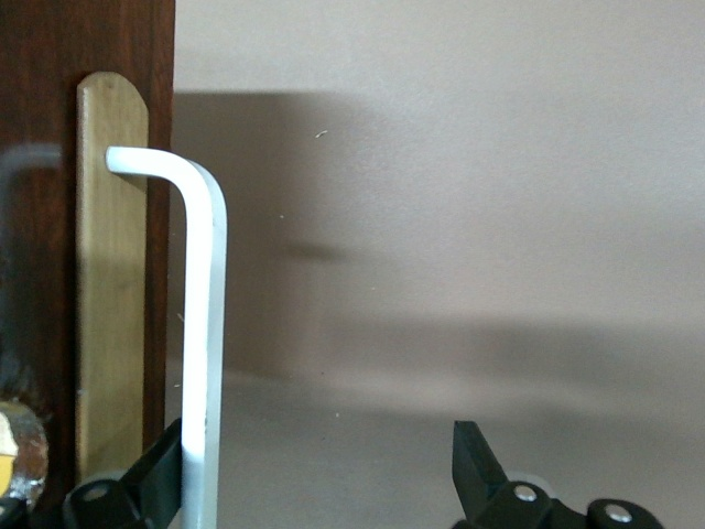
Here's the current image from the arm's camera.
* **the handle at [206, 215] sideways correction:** 3.0 cm to the left
